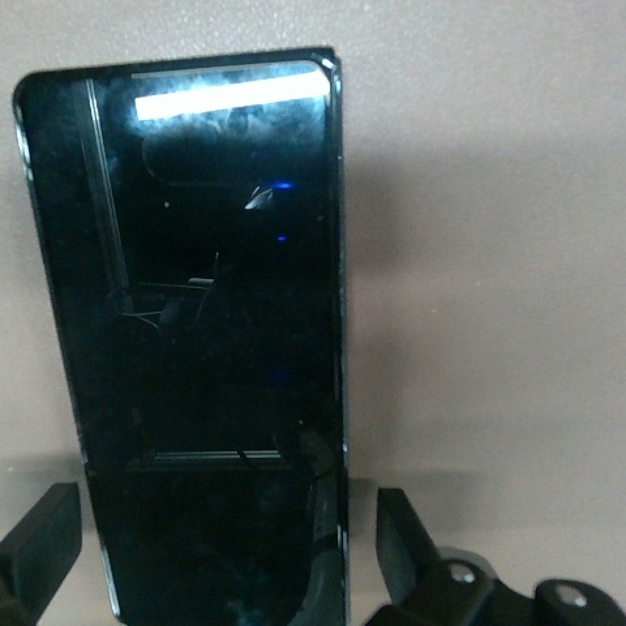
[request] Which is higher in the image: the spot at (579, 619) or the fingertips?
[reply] the fingertips
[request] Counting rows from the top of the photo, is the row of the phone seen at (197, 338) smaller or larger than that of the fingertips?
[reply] smaller
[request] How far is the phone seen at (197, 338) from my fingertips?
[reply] ~68 mm
